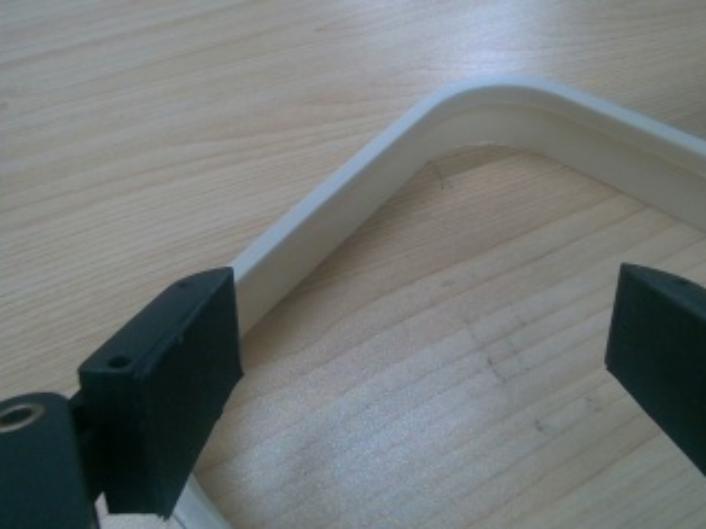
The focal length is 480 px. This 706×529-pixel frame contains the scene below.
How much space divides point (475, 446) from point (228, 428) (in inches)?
2.80

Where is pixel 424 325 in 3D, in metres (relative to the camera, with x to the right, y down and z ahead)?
(0.023, 0.020, 0.154)

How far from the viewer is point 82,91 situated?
23.5cm

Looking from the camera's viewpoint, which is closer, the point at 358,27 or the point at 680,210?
the point at 680,210

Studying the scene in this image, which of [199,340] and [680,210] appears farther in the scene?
[680,210]

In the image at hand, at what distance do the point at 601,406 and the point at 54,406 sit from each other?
13.4 centimetres

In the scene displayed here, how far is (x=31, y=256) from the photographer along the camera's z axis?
18.2 cm

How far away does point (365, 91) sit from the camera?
22.2cm

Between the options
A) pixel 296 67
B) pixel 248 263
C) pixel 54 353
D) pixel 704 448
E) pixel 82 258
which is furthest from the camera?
pixel 296 67

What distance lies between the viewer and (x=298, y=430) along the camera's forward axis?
0.457 feet

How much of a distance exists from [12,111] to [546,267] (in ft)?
0.812

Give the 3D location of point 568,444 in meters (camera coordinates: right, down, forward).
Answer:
(0.060, 0.050, 0.131)

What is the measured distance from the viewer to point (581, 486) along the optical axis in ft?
0.410

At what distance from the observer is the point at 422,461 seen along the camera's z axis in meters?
0.132

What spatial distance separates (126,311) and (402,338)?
0.309 ft

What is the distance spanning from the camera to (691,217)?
0.546ft

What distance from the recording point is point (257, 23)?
25.9 centimetres

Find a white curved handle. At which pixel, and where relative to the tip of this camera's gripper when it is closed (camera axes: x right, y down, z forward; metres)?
(523,113), offset (0.050, -0.065, 0.065)
